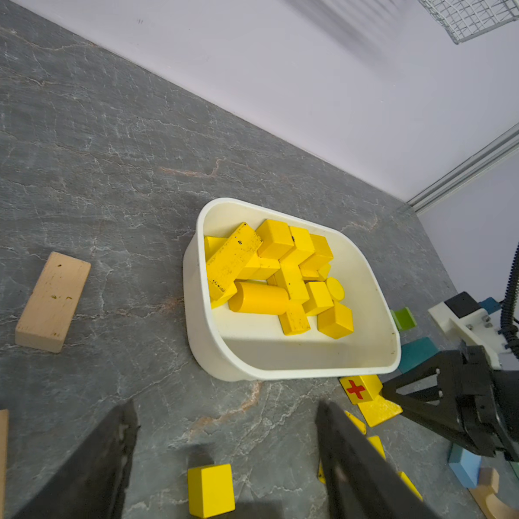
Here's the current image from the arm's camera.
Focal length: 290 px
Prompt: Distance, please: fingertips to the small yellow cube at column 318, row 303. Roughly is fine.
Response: around 27 centimetres

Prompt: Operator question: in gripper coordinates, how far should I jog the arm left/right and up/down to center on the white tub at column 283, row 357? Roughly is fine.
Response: 7 centimetres right, 15 centimetres down

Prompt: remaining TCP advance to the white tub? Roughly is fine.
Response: around 17 centimetres

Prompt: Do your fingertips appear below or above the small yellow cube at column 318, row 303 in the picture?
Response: below

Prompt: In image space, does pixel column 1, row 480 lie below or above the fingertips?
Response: below

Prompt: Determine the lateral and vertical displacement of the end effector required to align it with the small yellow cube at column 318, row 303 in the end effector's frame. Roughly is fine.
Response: 11 centimetres right, 11 centimetres down

